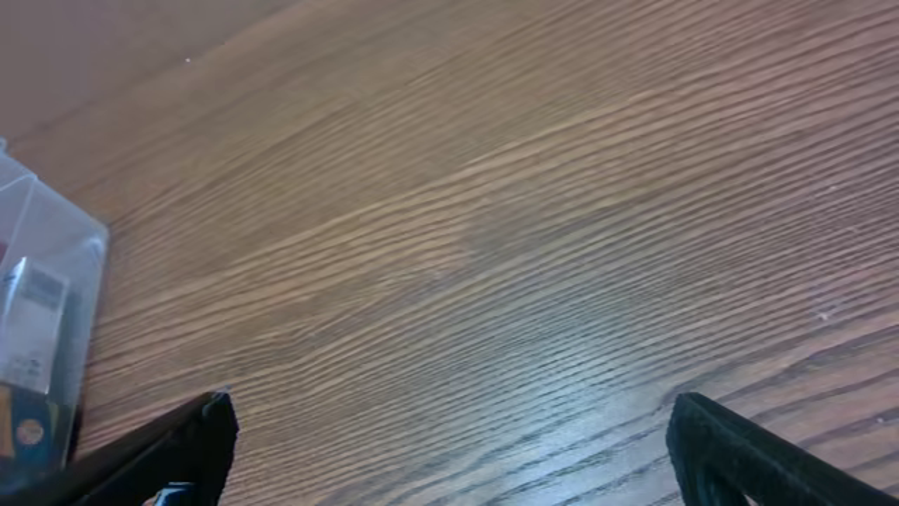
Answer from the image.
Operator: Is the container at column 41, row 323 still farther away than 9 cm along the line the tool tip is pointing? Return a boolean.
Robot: True
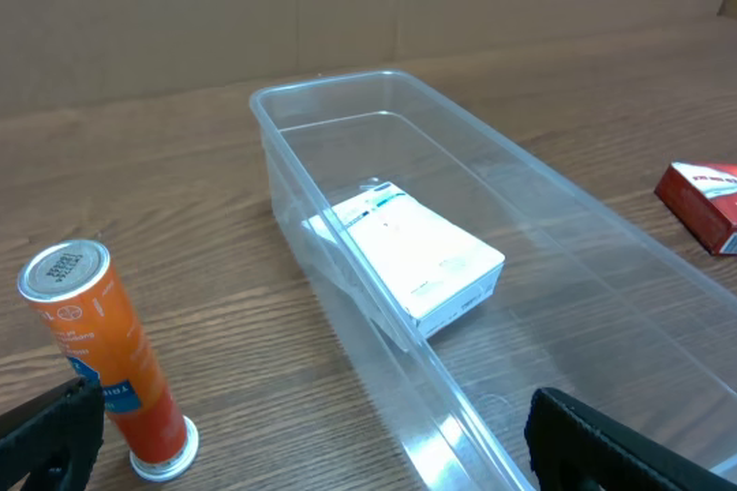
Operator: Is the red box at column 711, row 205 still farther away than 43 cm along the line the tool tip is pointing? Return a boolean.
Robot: False
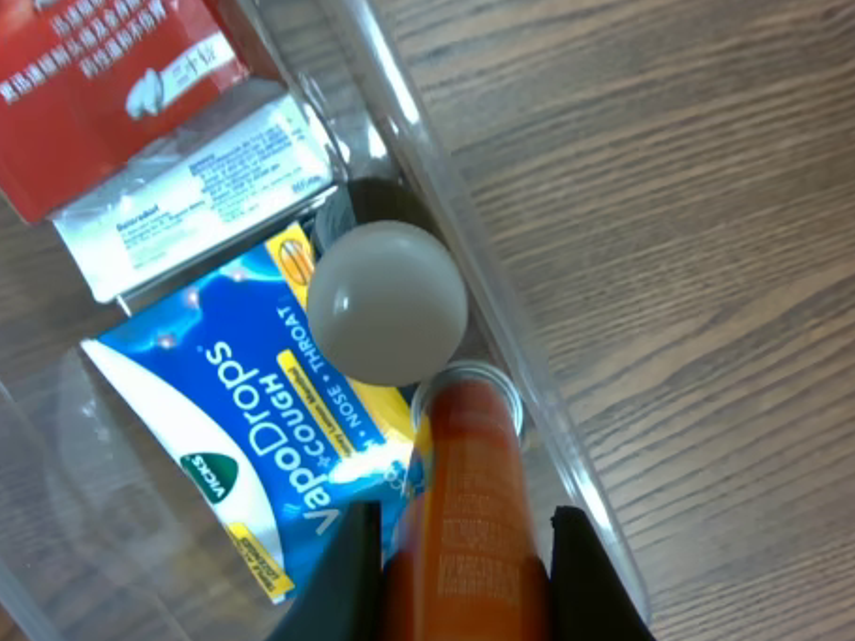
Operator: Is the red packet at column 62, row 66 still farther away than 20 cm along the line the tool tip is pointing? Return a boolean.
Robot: False
